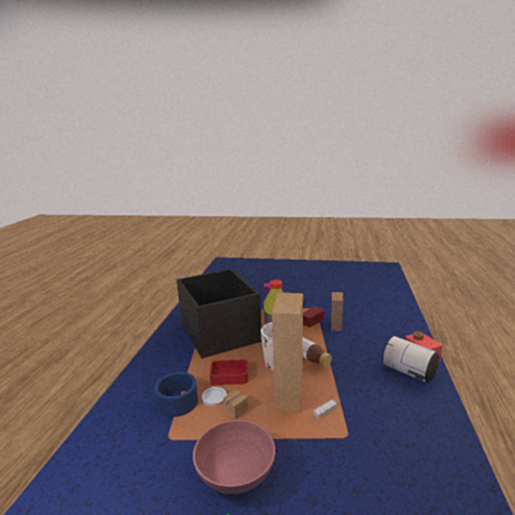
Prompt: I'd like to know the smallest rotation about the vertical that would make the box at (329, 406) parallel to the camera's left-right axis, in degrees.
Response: 36 degrees

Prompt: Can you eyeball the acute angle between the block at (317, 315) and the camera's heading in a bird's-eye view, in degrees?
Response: 48 degrees

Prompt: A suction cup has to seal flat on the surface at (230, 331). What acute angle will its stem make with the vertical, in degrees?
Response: 90 degrees

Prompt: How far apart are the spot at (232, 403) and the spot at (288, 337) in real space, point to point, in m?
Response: 0.19 meters

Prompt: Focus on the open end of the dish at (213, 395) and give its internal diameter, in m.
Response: 0.05 meters

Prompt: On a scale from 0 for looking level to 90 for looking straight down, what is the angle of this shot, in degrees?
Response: 20 degrees

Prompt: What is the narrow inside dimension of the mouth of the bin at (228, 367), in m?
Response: 0.06 meters

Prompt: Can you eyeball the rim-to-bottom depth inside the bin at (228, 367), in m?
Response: 0.02 meters

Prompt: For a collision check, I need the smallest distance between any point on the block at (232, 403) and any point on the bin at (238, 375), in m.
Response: 0.06 meters

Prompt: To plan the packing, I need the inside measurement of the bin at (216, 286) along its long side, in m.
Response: 0.20 meters

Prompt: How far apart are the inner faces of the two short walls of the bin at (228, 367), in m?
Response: 0.08 meters

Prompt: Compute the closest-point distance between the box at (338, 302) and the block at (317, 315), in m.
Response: 0.02 meters

